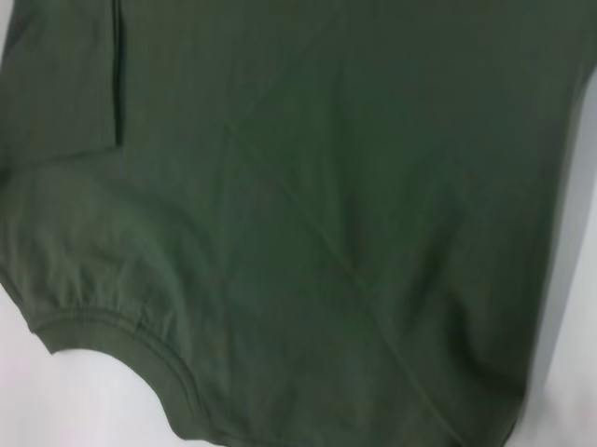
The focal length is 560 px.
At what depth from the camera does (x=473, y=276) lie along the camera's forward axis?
0.787 ft

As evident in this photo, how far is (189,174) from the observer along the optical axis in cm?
33.9

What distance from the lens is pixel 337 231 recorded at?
27.8cm

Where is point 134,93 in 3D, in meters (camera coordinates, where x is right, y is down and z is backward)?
(-0.112, -0.088, -0.377)

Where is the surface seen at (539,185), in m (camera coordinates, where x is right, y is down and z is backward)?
(0.095, -0.016, -0.229)

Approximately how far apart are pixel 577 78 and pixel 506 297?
3.57 inches

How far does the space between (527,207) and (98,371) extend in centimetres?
28.5

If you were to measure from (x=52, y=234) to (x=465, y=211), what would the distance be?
0.30m

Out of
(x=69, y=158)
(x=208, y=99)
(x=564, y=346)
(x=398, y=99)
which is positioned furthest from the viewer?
(x=69, y=158)

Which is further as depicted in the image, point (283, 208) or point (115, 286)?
point (115, 286)

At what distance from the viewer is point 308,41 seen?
0.980ft

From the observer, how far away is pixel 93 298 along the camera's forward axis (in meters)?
0.38

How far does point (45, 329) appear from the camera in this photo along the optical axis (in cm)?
40.6

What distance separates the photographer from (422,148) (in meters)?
0.26

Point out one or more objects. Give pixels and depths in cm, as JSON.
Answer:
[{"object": "cloth", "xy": [308, 206], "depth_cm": 28.9}]

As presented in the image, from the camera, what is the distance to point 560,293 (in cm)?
22.4

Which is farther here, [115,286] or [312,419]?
[115,286]

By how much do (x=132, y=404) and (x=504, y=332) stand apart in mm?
233
